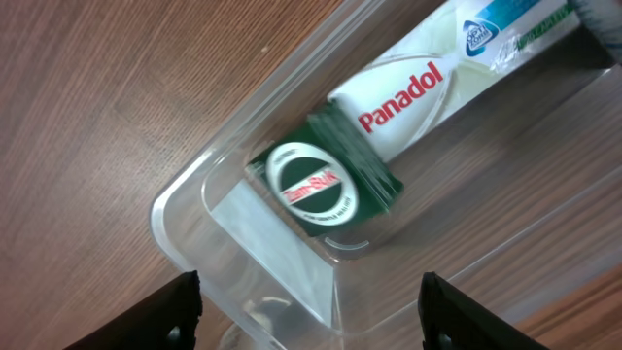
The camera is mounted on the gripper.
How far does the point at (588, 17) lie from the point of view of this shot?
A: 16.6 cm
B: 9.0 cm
A: 16.6 cm
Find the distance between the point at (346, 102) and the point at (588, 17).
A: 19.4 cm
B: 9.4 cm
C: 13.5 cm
C: 13.5 cm
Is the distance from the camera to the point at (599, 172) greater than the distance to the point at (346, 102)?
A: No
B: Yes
B: Yes
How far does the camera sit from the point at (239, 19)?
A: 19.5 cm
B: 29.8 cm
A: 19.5 cm
